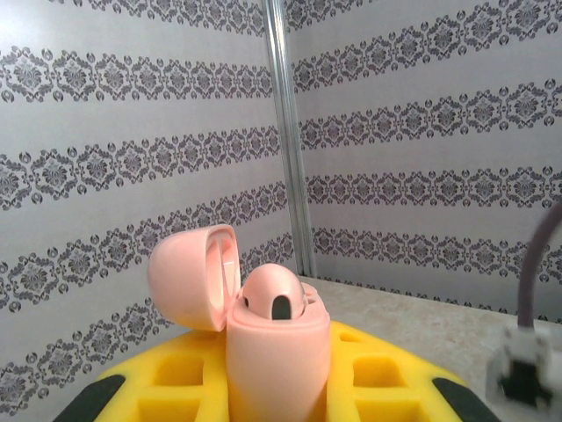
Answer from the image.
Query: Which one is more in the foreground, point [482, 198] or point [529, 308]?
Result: point [529, 308]
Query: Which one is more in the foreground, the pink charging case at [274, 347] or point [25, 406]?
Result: the pink charging case at [274, 347]
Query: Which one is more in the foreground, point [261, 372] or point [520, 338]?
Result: point [261, 372]
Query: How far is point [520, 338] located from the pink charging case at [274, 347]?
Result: 7.0 inches
